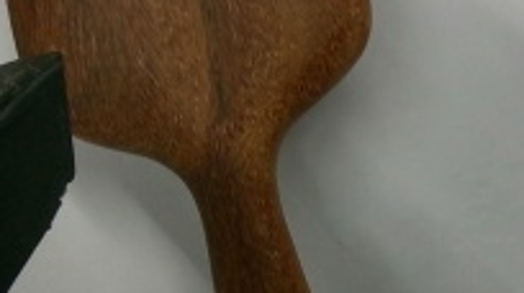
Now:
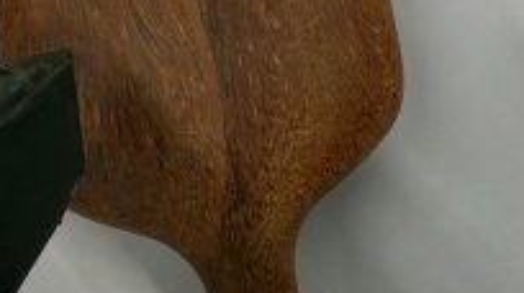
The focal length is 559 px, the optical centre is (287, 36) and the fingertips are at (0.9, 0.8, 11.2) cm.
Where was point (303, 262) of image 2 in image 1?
[284, 177]
